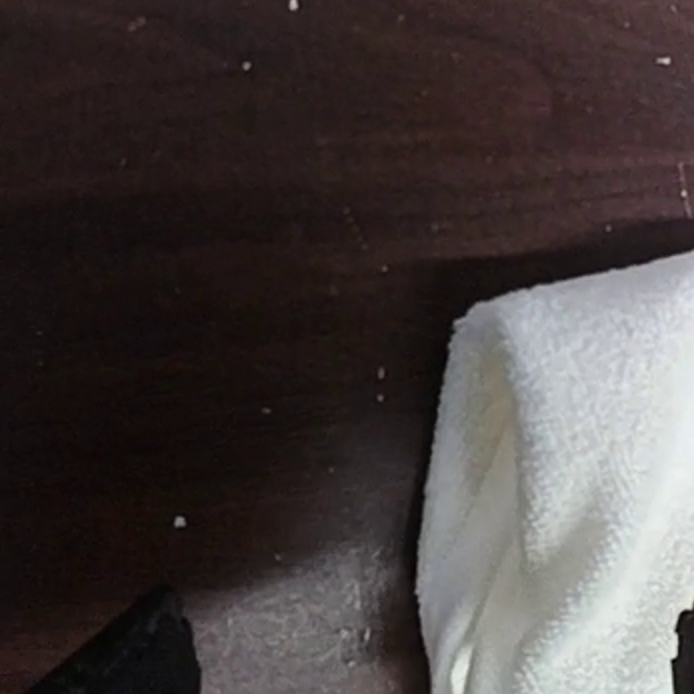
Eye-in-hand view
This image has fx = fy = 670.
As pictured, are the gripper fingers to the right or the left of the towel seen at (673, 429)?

left

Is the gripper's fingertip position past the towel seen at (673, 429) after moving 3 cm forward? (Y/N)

N

